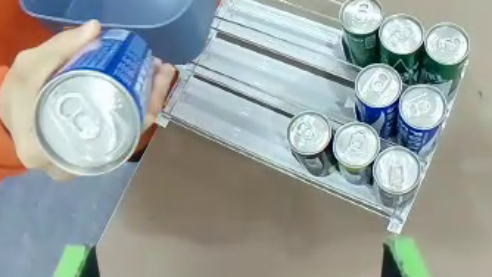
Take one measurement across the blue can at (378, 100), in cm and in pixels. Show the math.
Real size ~ 4.5 cm
Opposite edges: (355, 100), (396, 100)
Apparent size = 396 - 355 = 41 px
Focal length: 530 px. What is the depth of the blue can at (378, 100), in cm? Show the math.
Depth = focal length * real size / apparent size = 530 * 4.5 / 41 = 58.2 cm
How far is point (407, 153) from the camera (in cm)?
54.6
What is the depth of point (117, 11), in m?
0.608
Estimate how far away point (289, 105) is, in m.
0.727
